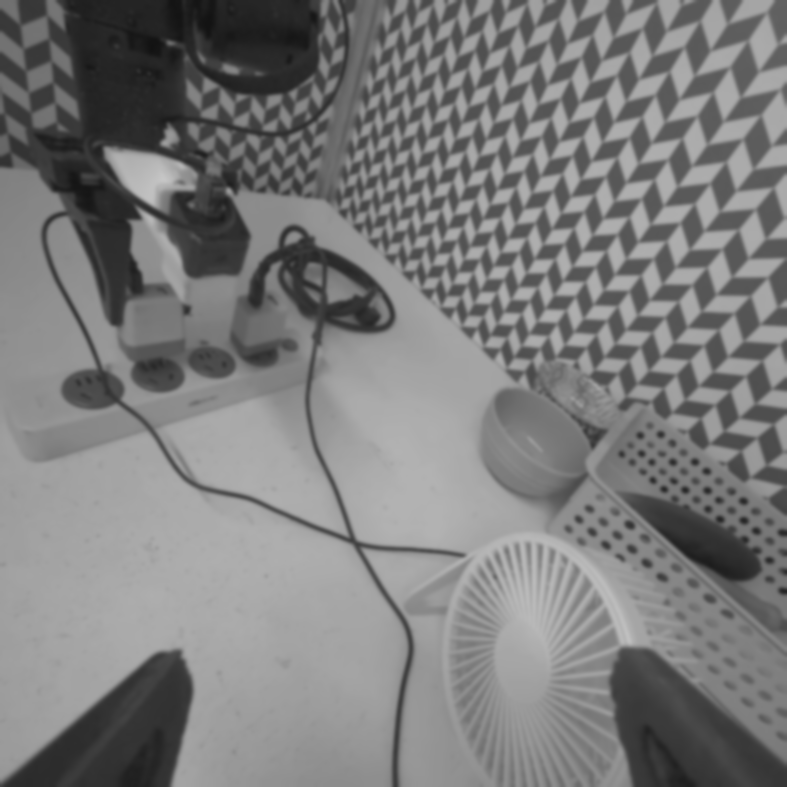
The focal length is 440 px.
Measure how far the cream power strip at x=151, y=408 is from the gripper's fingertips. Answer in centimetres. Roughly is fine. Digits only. 30
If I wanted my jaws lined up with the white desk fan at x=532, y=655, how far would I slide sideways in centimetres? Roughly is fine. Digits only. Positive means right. 8
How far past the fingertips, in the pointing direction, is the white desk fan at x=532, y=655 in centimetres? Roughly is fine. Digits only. 9
